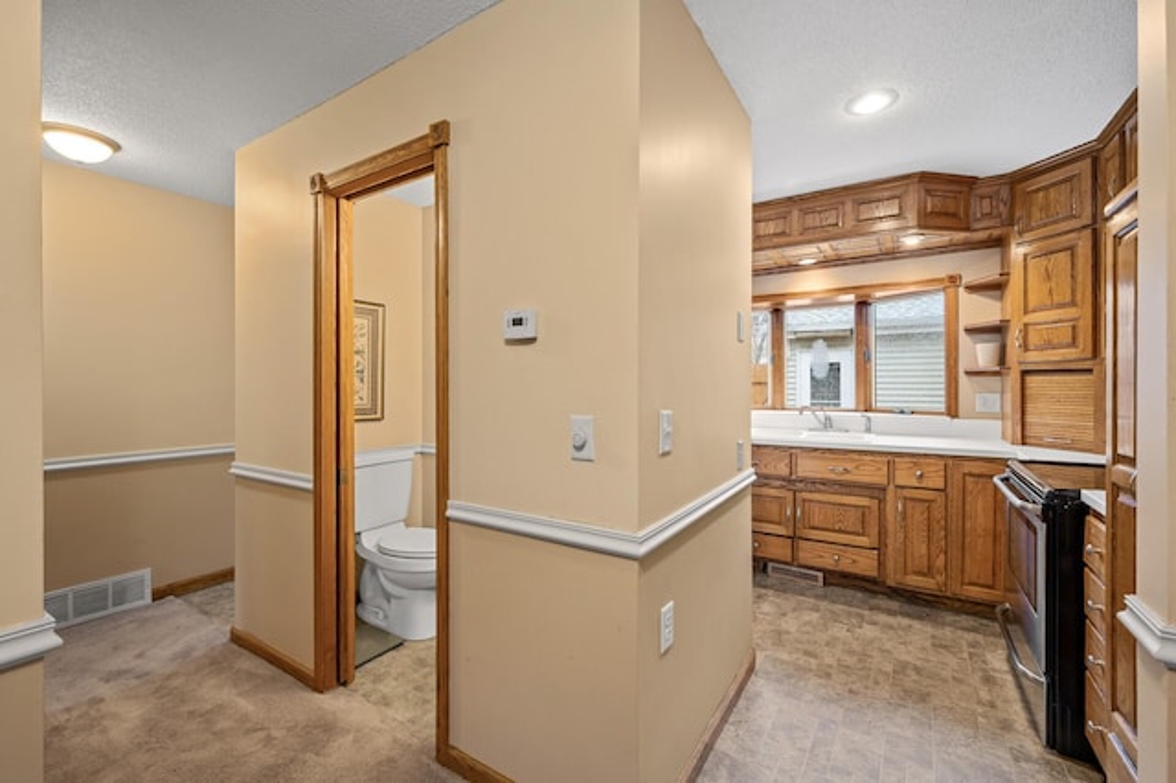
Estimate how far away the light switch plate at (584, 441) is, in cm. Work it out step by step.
Edge pixels: (582, 415), (583, 461)
Actual size: about 12.4 cm
Size in pixels = sqrt((583 - 582)^2 + (461 - 415)^2) = 46 px
Focal length: about 530 px
Depth = focal length * actual size / size in pixels = 530 * 12.4 / 46 = 142.9 cm
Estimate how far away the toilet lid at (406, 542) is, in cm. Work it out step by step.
Edge pixels: (377, 542), (436, 542)
Actual size: about 29.1 cm
Size in pixels = 436 - 377 = 59 px
Depth = focal length * actual size / size in pixels = 530 * 29.1 / 59 = 261.4 cm
